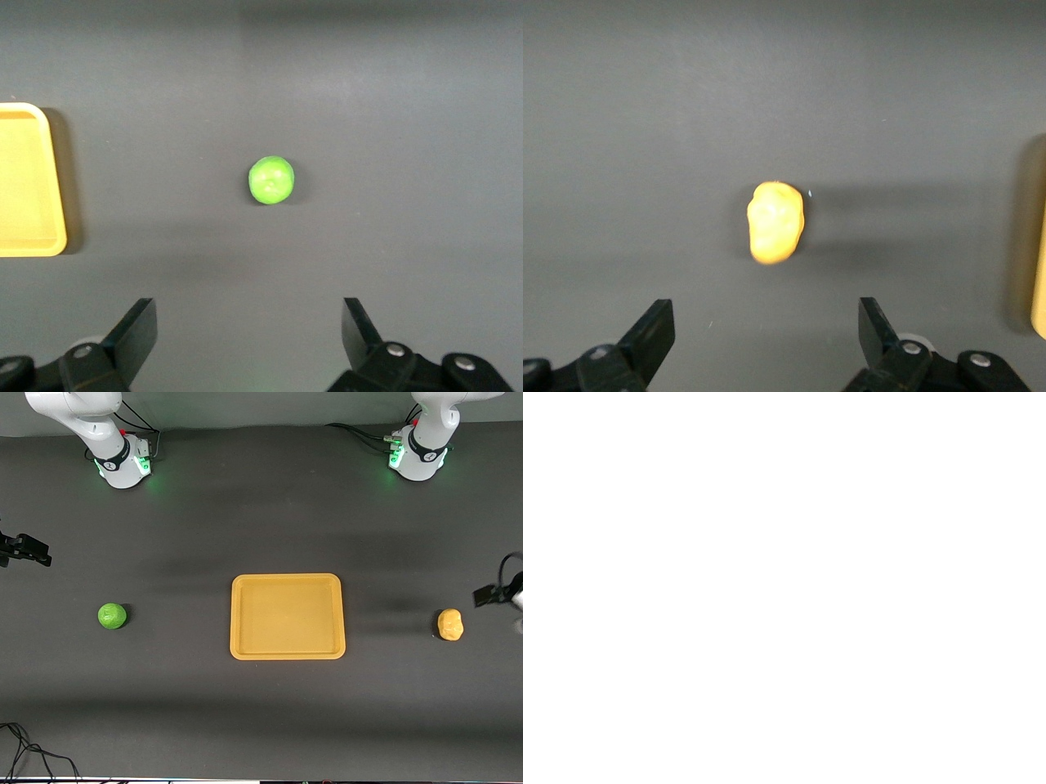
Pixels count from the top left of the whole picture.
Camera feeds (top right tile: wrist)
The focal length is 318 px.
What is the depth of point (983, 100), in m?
0.357
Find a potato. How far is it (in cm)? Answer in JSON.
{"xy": [775, 221], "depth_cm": 33.4}
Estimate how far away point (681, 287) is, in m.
0.406
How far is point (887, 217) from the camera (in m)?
0.386
